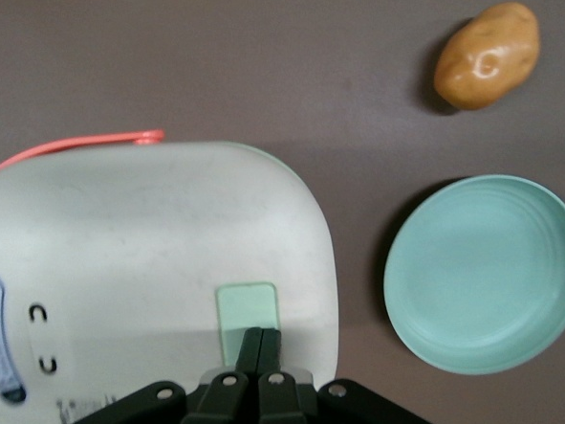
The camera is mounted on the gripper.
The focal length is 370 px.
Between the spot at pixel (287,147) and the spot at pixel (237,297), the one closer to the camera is the spot at pixel (237,297).
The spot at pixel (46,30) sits 318 millimeters from the camera.
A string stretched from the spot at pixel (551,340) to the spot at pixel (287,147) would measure 322 millimeters.
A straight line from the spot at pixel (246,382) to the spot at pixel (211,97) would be 276 millimeters long.
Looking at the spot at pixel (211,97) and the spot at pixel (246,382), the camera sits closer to the spot at pixel (246,382).
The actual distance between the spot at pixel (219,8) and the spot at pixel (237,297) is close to 268 millimeters.
